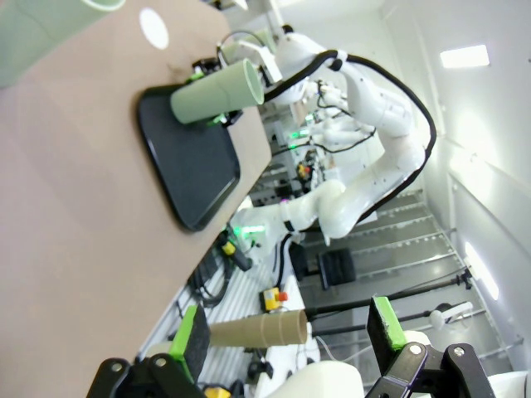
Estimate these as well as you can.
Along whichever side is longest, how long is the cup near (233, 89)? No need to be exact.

7 inches

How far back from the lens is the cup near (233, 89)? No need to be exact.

20 inches

